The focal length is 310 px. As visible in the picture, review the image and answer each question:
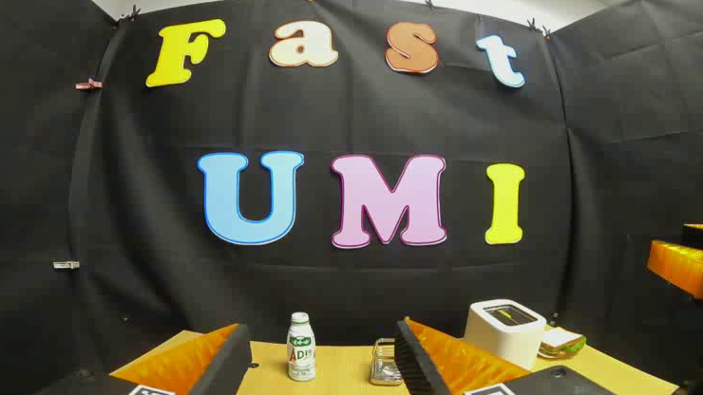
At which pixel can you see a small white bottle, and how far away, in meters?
(301, 347), 0.572 meters

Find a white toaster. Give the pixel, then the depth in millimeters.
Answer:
(505,331), 491 millimeters

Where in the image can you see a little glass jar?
(385, 364)

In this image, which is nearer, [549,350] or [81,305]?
[549,350]

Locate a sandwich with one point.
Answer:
(562,343)

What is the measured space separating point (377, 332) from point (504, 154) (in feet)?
2.602

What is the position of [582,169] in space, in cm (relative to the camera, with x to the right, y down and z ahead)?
(90.5, -10.9, 92.7)

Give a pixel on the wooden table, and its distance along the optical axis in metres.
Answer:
(342, 390), 0.537 metres

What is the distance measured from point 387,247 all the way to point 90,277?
1.023 meters

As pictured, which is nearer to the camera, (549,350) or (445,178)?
(549,350)

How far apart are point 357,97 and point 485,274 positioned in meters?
0.782

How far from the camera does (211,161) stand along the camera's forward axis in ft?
2.804

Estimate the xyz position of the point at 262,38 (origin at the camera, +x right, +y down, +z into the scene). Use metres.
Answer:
(-0.296, -0.626, 0.886)

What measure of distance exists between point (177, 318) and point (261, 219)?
48.6cm

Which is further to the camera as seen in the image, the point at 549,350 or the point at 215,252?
the point at 215,252

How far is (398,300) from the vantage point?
900 millimetres

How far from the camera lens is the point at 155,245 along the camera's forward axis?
805 mm

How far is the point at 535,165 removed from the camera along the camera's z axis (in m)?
0.958

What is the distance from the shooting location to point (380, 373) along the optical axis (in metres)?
0.561

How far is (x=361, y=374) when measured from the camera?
60.6 cm

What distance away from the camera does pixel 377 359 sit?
0.575 meters

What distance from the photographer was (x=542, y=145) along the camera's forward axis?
966 millimetres
